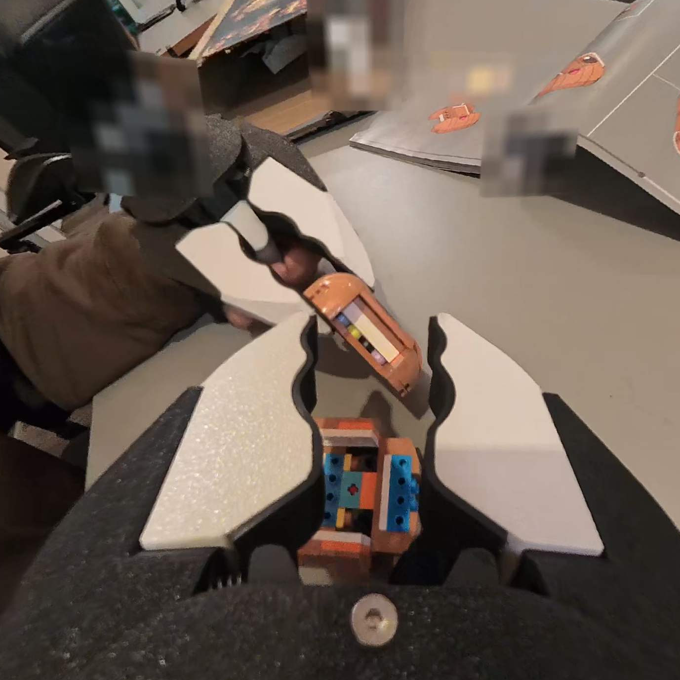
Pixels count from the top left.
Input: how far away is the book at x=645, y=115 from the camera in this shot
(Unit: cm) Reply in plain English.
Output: It's about 19.8 cm away.
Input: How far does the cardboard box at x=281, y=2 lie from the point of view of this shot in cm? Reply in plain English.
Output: It's about 48.0 cm away.
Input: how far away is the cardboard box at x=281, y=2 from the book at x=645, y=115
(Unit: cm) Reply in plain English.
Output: Just about 45.6 cm.
